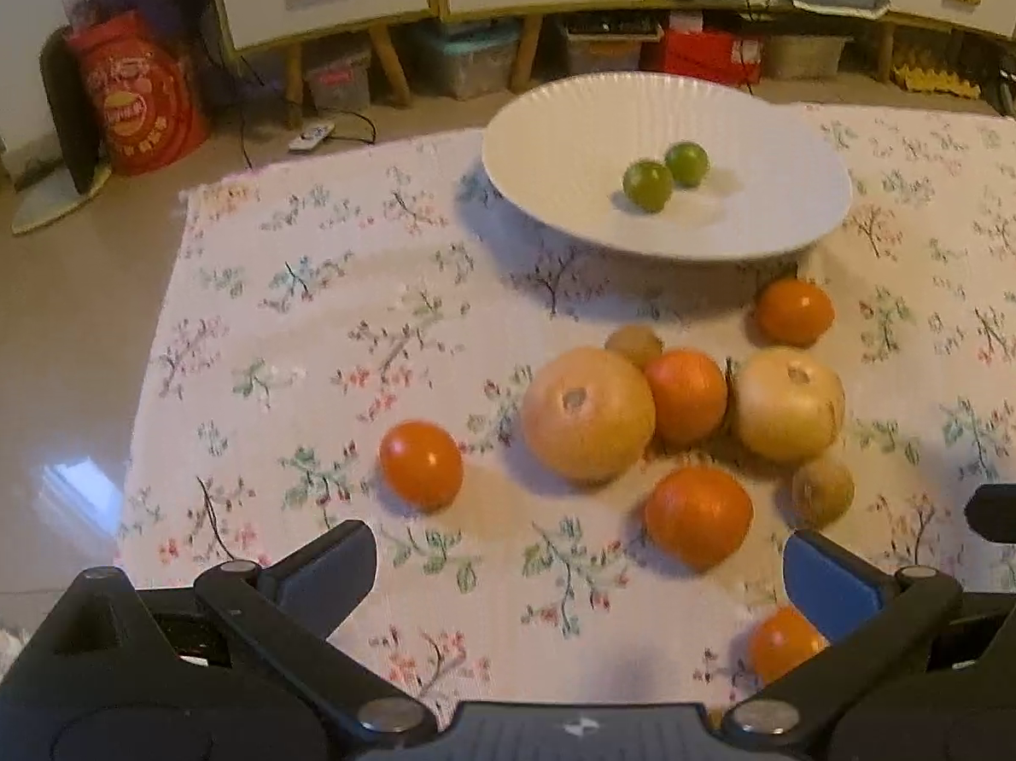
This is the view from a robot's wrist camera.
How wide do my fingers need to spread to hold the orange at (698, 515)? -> 3.8 centimetres
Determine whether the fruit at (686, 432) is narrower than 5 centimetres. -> Yes
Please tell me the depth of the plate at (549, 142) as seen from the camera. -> 37.4 centimetres
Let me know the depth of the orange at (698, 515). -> 21.3 centimetres
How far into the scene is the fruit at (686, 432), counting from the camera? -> 25.2 centimetres
